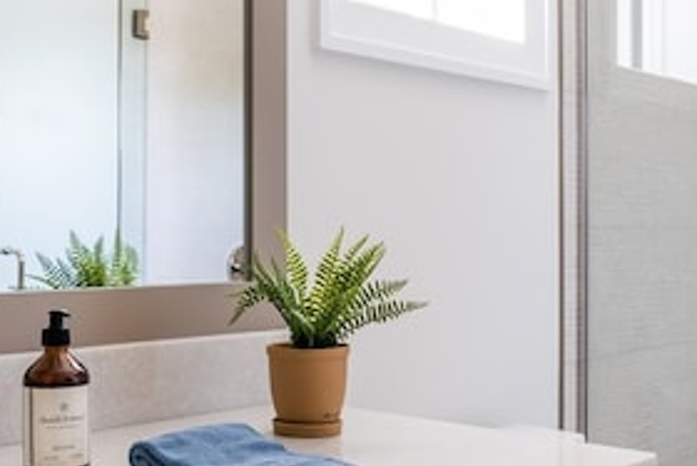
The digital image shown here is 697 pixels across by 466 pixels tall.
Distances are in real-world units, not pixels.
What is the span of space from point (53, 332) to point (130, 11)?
1.74ft

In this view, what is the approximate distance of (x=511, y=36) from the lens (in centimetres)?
209

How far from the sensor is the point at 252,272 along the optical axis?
1483 millimetres

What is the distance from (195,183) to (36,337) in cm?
34

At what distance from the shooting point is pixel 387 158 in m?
1.76

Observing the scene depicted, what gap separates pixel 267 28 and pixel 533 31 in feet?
2.47

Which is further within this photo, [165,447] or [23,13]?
[23,13]

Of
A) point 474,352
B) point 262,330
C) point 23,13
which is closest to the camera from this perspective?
point 23,13

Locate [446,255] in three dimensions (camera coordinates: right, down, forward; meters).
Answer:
(0.17, 0.04, 1.90)

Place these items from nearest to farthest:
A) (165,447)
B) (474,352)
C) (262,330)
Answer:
(165,447) → (262,330) → (474,352)

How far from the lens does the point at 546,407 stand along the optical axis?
2.19 meters

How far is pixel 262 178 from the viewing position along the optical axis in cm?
155

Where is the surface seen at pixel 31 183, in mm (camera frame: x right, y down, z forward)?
(-383, -60, 1247)

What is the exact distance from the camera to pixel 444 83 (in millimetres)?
1895

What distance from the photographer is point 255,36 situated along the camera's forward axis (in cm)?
157

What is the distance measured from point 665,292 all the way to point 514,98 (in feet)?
1.98

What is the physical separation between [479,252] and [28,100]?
986mm

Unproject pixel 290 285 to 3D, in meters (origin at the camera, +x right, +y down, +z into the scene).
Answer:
(-0.08, 0.07, 1.34)

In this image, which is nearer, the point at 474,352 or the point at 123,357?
the point at 123,357

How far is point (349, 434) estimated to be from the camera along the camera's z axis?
1287mm

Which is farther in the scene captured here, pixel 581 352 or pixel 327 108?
pixel 581 352

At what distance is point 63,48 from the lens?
129 centimetres

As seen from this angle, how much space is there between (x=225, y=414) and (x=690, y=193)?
4.46 feet
